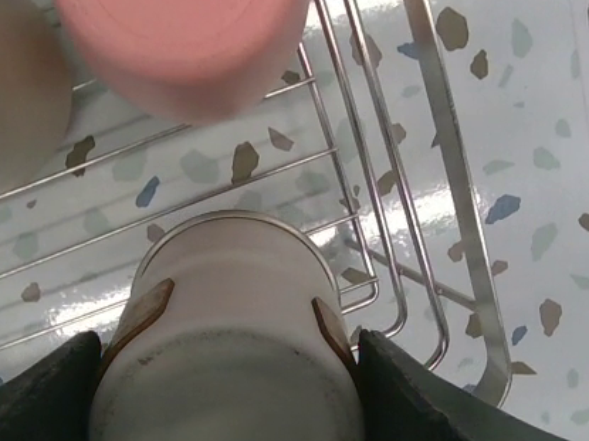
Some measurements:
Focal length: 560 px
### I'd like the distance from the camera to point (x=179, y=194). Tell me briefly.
In camera coordinates, point (x=179, y=194) has a depth of 25.5 centimeters.

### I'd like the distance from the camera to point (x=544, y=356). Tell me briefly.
In camera coordinates, point (x=544, y=356) has a depth of 29.9 centimeters.

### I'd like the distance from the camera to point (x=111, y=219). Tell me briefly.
In camera coordinates, point (x=111, y=219) has a depth of 25.3 centimeters.

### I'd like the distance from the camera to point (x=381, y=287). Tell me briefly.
In camera coordinates, point (x=381, y=287) has a depth of 27.8 centimeters.

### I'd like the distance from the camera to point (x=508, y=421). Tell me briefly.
In camera coordinates, point (x=508, y=421) has a depth of 8.7 centimeters.

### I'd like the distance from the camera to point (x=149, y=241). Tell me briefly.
In camera coordinates, point (x=149, y=241) has a depth of 25.7 centimeters.

